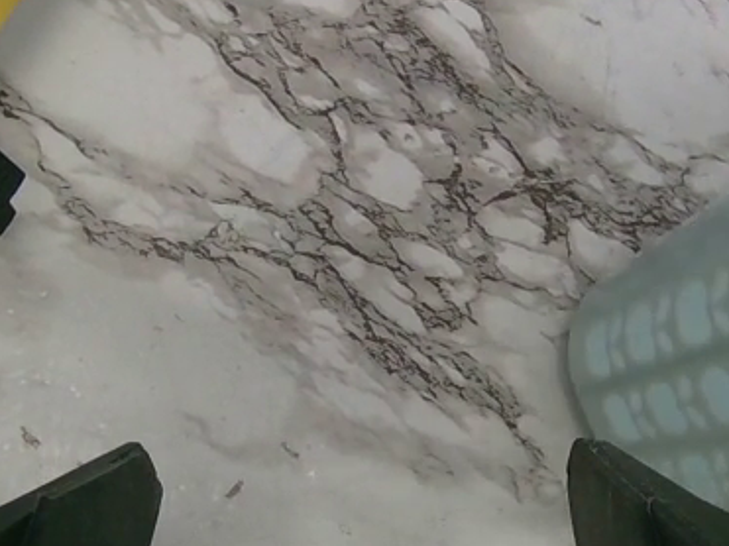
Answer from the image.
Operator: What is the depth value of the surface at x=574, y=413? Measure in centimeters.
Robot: About 26.2 cm
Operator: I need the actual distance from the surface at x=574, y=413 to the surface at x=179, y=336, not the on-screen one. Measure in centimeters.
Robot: About 13.5 cm
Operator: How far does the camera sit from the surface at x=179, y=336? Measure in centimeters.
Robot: About 22.3 cm
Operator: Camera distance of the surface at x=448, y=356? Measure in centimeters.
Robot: About 25.2 cm
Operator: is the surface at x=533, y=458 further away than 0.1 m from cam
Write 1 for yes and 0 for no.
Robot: 1
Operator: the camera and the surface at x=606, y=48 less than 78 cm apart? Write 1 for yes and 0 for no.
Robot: 1
